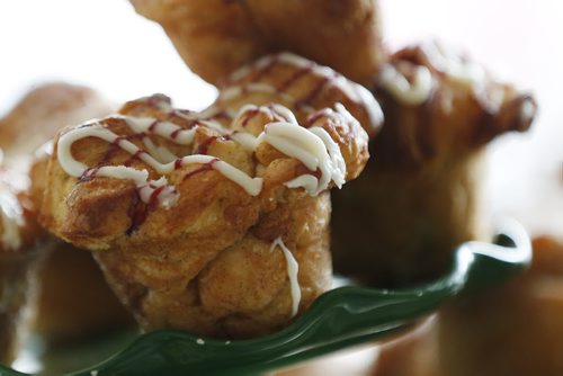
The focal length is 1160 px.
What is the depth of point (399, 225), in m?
0.40
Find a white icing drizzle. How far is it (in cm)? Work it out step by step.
Position in the image: (168, 162)
Edge pixels: (57, 155), (339, 151)
Apparent size = √((339 - 57)² + (155 - 151)²) = 282 px
True size ≈ 7.3 cm
Distance from the camera = focal length × true size / apparent size = 1160 × 7.3 / 282 = 30.0 cm
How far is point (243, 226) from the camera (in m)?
0.30
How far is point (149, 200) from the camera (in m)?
0.29
